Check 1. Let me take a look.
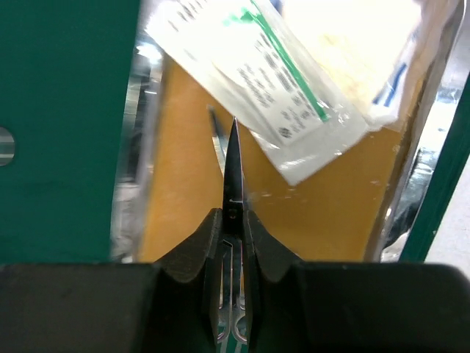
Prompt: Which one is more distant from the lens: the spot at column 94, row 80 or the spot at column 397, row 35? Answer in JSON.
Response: {"answer": "spot at column 94, row 80"}

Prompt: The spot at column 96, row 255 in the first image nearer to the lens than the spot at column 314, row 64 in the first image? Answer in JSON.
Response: {"answer": false}

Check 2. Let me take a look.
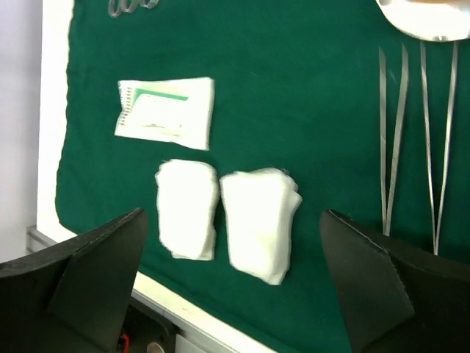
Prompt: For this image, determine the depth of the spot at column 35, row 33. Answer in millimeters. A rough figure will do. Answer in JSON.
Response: {"answer_mm": 484}

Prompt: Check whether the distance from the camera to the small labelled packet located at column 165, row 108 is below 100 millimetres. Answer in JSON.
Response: {"answer": false}

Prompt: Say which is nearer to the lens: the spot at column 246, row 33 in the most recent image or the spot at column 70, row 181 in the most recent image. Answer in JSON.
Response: {"answer": "spot at column 246, row 33 in the most recent image"}

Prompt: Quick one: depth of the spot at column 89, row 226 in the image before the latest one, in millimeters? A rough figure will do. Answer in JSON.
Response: {"answer_mm": 206}

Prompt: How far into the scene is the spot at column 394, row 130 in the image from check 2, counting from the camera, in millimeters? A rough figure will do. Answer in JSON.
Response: {"answer_mm": 157}

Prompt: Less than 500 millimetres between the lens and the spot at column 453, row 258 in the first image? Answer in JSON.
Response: {"answer": true}

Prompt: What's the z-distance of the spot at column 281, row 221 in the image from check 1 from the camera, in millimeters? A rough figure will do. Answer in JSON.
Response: {"answer_mm": 198}

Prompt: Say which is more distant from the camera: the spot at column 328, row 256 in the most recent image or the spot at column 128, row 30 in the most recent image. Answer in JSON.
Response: {"answer": "spot at column 128, row 30 in the most recent image"}

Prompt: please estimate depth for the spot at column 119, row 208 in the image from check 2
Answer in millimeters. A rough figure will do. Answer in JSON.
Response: {"answer_mm": 323}

